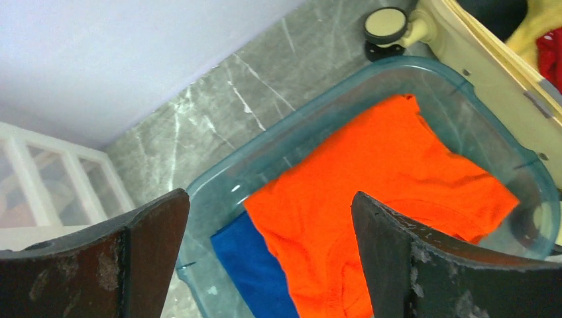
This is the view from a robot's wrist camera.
**Question:** Which side should I shove the yellow cloth at column 543, row 19 from, left or right, so it slides out of the frame across the closer side edge?
**Answer:** Left

**Question:** Suppose the image is mirrored across its vertical midline. Is the yellow cloth at column 543, row 19 then left or right of centre?
**Answer:** Left

